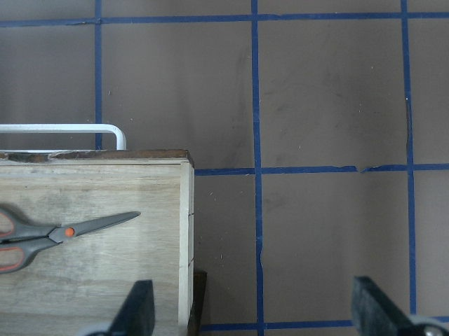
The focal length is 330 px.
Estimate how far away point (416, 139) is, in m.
0.508
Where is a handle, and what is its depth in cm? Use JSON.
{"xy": [17, 255], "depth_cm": 37.7}
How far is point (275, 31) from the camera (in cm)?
50.5
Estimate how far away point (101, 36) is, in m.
0.501
